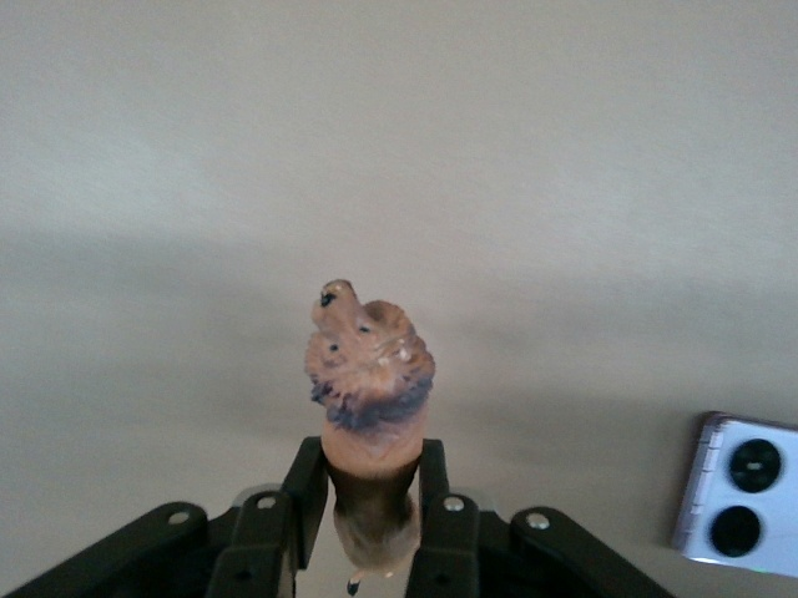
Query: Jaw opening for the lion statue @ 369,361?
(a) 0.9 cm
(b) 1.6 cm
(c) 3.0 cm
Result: (c)
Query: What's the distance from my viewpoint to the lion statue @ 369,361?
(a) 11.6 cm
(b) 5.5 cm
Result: (a)
